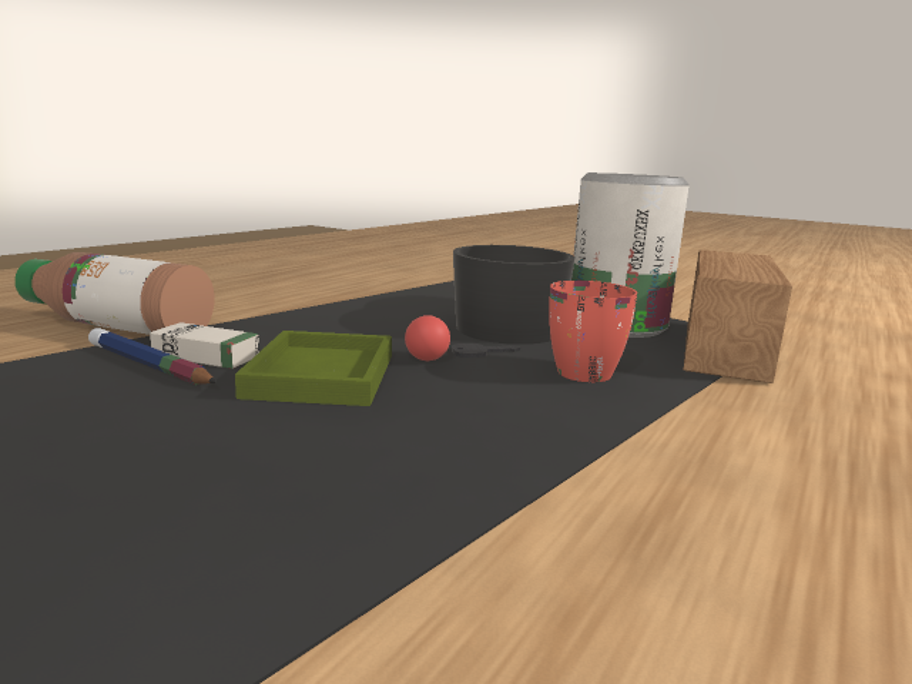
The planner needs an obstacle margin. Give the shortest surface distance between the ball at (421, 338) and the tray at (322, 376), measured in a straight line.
Approx. 0.008 m.

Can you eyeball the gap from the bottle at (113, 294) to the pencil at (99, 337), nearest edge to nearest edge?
Approx. 0.011 m.

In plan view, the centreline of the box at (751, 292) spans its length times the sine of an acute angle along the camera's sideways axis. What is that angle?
Approx. 20 deg.

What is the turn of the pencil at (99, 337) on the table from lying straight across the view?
Approx. 35 deg.

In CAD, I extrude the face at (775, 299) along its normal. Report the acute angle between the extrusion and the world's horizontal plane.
Approx. 0 deg.

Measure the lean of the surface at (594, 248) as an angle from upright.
Approx. 0 deg.

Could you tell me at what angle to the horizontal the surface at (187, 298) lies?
Approx. 90 deg.

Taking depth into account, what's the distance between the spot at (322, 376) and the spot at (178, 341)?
Approx. 0.105 m.

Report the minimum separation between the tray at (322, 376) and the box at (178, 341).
Approx. 0.010 m.

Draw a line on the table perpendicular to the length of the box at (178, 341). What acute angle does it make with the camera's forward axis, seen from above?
Approx. 18 deg.

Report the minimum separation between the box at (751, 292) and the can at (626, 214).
Approx. 0.013 m.

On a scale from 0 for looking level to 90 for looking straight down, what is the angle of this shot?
Approx. 17 deg.

